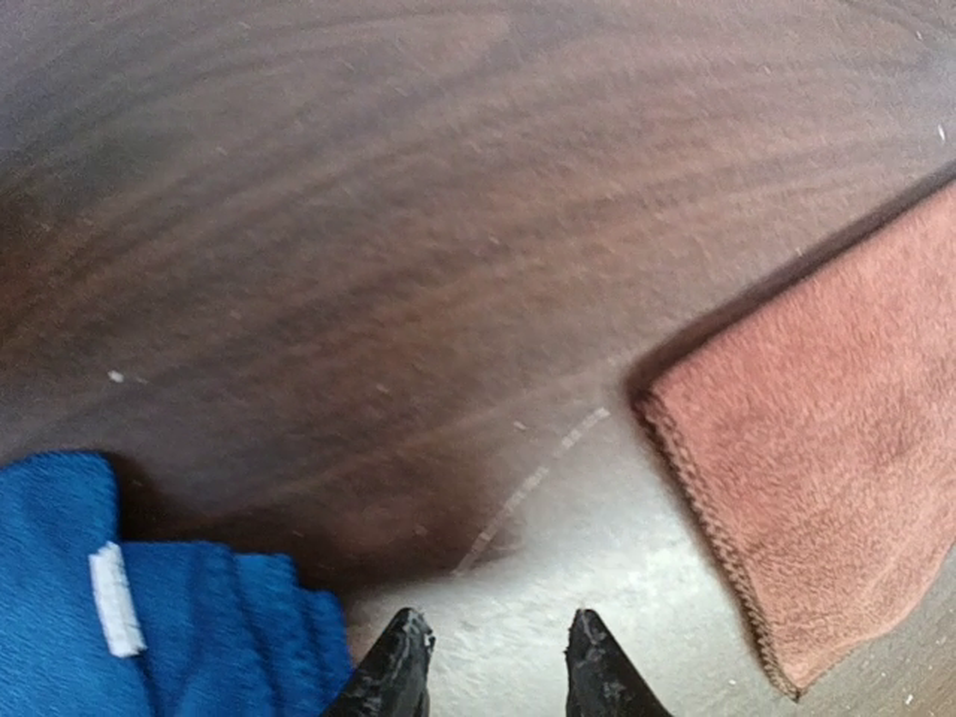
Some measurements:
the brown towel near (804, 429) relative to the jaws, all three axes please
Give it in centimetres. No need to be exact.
9 cm to the right, then 2 cm up, then 5 cm forward
